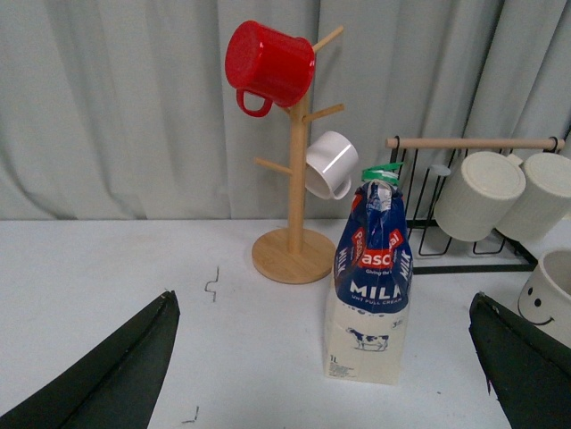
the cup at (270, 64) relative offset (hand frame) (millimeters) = left: 23, then up: 27, then forward: 296
